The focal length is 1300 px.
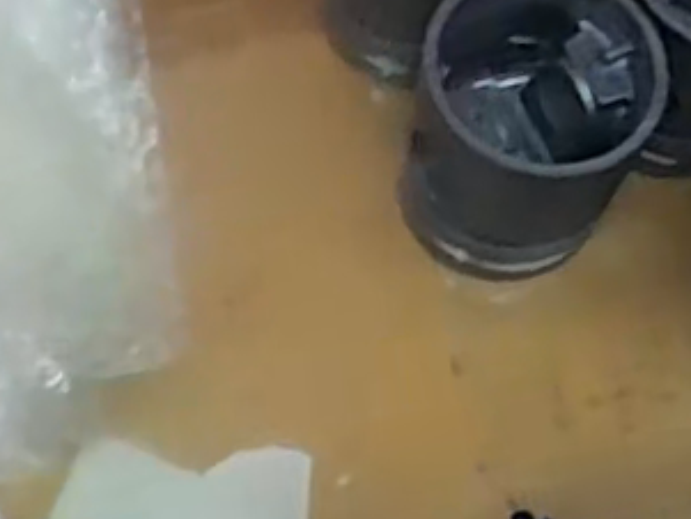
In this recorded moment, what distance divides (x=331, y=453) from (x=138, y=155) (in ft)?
0.494

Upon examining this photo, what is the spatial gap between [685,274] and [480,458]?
0.128 m

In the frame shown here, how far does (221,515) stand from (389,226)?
148 millimetres

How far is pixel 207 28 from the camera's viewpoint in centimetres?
61.3

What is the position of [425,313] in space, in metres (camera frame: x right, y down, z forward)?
(0.035, 0.023, 0.566)

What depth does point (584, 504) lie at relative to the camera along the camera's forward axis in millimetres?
537

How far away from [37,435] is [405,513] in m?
0.163

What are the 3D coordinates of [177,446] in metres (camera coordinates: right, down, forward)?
(-0.068, 0.076, 0.530)

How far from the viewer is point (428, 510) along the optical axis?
536 mm

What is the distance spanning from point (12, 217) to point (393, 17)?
0.197 meters

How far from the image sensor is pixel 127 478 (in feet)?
1.712

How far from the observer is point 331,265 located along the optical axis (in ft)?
1.878

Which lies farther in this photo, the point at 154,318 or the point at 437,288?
the point at 437,288

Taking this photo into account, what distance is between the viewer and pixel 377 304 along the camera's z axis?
1.856 ft

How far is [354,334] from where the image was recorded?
0.559 metres

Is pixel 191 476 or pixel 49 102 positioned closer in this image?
pixel 49 102

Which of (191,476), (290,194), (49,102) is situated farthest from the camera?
(290,194)

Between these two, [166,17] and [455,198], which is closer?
[455,198]

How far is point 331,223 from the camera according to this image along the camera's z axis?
581 millimetres

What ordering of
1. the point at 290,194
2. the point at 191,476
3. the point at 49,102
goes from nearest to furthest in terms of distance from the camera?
1. the point at 49,102
2. the point at 191,476
3. the point at 290,194

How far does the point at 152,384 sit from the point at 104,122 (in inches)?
4.71

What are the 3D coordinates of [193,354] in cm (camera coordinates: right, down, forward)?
(-6.3, 4.0, 54.6)

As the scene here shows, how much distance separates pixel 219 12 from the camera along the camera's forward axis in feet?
2.044
